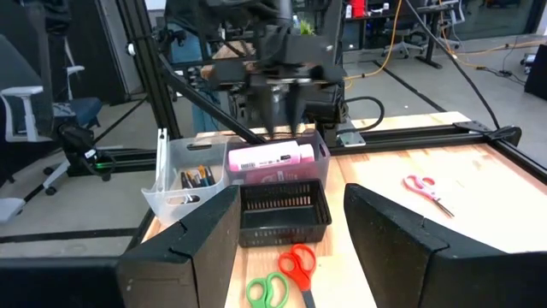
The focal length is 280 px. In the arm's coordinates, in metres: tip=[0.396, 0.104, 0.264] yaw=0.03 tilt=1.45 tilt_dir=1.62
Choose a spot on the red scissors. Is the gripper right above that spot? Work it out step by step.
Red scissors: at (299, 274)
Going straight down, the gripper lands: below the image
Error right in the image ≈ -0.011 m
Error up in the image ≈ 0.173 m
Image right, in the arm's axes = (cos(yaw), sin(yaw)) = (cos(0.03), sin(0.03)) = (1.000, 0.030)
Image up, in the arm's axes = (-sin(yaw), cos(yaw)) = (-0.030, 1.000)
Move = error right × image right + error up × image up = -0.011 × (1.000, 0.030) + 0.173 × (-0.030, 1.000) = (-0.016, 0.173) m
Target = tip + move = (0.396, 0.104) + (-0.016, 0.173) = (0.380, 0.277) m
Distance to move = √((-0.016)² + 0.173²) = 0.174 m
Lined up (within 0.02 m)? 0.174 ≥ 0.02, so no
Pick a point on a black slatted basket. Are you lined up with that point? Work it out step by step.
Black slatted basket: at (285, 214)
Going straight down, the gripper lands: below the image
Error right in the image ≈ -0.024 m
Error up in the image ≈ 0.300 m
Image right, in the arm's axes = (cos(yaw), sin(yaw)) = (cos(0.03), sin(0.03)) = (1.000, 0.030)
Image up, in the arm's axes = (-sin(yaw), cos(yaw)) = (-0.030, 1.000)
Move = error right × image right + error up × image up = -0.024 × (1.000, 0.030) + 0.300 × (-0.030, 1.000) = (-0.033, 0.299) m
Target = tip + move = (0.396, 0.104) + (-0.033, 0.299) = (0.363, 0.403) m
Distance to move = √((-0.033)² + 0.299²) = 0.301 m
Lined up (within 0.02 m)? 0.301 ≥ 0.02, so no
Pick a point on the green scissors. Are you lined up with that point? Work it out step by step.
Green scissors: at (261, 281)
Going straight down, the gripper lands: below the image
Error right in the image ≈ -0.065 m
Error up in the image ≈ 0.169 m
Image right, in the arm's axes = (cos(yaw), sin(yaw)) = (cos(0.03), sin(0.03)) = (1.000, 0.030)
Image up, in the arm's axes = (-sin(yaw), cos(yaw)) = (-0.030, 1.000)
Move = error right × image right + error up × image up = -0.065 × (1.000, 0.030) + 0.169 × (-0.030, 1.000) = (-0.070, 0.167) m
Target = tip + move = (0.396, 0.104) + (-0.070, 0.167) = (0.326, 0.271) m
Distance to move = √((-0.070)² + 0.167²) = 0.181 m
Lined up (within 0.02 m)? 0.181 ≥ 0.02, so no
